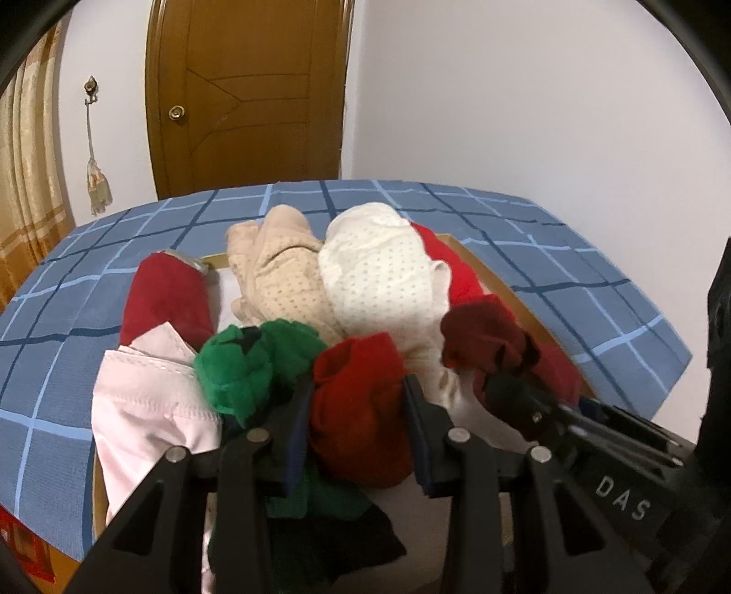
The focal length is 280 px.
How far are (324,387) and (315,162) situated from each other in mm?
1399

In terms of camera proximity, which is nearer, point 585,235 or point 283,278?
point 283,278

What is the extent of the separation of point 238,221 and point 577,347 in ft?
1.451

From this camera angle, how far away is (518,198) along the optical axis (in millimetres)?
597

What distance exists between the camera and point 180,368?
0.105 meters

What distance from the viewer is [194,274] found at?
0.194 m

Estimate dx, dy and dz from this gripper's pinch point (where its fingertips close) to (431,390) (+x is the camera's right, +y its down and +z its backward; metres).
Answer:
(0.039, 0.005, -0.007)

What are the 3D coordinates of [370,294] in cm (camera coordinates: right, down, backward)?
(0.7, -1.0, -15.6)

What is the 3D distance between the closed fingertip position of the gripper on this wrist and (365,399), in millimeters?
26

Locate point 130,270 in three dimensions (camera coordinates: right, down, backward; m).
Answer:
(-0.277, -0.052, -0.256)

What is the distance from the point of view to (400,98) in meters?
0.888

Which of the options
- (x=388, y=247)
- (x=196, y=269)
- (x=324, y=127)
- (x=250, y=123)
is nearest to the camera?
(x=388, y=247)

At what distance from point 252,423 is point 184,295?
0.405ft

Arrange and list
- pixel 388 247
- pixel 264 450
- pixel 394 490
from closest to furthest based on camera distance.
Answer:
pixel 264 450 < pixel 394 490 < pixel 388 247

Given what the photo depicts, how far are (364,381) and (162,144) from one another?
1.272 m

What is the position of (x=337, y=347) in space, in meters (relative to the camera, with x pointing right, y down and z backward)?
(-0.009, 0.015, -0.122)

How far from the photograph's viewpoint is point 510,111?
0.549 meters

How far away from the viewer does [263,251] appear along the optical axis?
185mm

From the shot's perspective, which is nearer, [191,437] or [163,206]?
[191,437]

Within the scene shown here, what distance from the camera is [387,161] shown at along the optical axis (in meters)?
1.112

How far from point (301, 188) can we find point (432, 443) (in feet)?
1.629

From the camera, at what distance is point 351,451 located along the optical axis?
0.101 meters

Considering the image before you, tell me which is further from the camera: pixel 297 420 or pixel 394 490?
pixel 394 490

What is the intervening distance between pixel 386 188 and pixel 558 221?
0.428m

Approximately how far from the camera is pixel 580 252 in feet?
1.304

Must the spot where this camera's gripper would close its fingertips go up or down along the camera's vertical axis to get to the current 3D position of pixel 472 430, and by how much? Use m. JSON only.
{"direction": "down", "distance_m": 0.040}

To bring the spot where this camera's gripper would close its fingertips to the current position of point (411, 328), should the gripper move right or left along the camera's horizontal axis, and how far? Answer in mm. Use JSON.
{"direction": "right", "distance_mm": 30}
